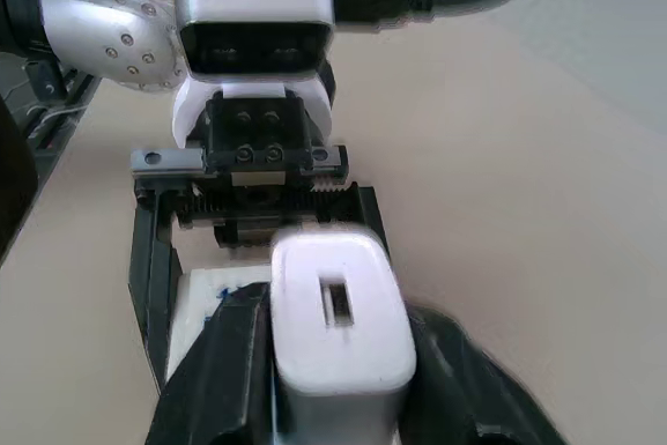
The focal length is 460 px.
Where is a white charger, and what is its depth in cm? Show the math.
Pixel: (345, 349)
Endpoints: (279, 378), (413, 374)
Apparent span = sqrt((413 - 279)**2 + (378 - 374)**2) = 134 px
Real span ~ 2.1 cm
Depth = focal length * real span / apparent span = 460 * 2.1 / 134 = 7.2 cm
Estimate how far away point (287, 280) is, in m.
0.085
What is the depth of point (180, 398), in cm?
6.2
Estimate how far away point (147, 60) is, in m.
0.225
